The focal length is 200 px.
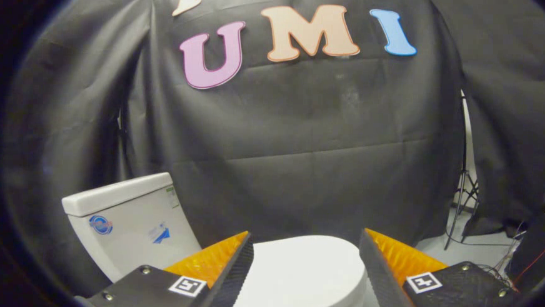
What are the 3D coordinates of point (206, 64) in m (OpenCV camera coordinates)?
(-0.297, -0.428, 0.770)

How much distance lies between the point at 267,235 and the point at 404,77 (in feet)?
2.875

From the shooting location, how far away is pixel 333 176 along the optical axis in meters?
0.673

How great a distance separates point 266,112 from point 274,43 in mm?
323

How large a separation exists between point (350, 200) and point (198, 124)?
0.660m

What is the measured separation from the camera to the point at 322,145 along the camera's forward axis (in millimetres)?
678

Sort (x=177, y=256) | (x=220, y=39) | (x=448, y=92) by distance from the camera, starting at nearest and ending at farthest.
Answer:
(x=177, y=256) → (x=448, y=92) → (x=220, y=39)

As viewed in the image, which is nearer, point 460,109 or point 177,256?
point 177,256

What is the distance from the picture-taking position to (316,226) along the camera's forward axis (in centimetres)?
69.8

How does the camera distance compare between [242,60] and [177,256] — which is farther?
[242,60]

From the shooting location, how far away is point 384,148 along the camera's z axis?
2.076ft

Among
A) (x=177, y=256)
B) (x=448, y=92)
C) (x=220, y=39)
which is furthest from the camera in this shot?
(x=220, y=39)

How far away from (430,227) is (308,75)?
0.931 metres

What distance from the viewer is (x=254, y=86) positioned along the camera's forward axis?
72.2 centimetres

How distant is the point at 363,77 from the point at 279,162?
46.5cm

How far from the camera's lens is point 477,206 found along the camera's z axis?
22.59 inches

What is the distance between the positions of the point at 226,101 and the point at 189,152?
274 millimetres

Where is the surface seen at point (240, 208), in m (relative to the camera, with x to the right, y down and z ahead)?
(-0.129, 0.239, 0.756)

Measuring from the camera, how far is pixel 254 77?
0.720 m

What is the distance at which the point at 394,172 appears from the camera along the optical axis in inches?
24.84

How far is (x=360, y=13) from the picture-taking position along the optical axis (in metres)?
0.615

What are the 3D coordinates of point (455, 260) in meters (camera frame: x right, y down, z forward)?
(0.716, 0.513, 0.462)
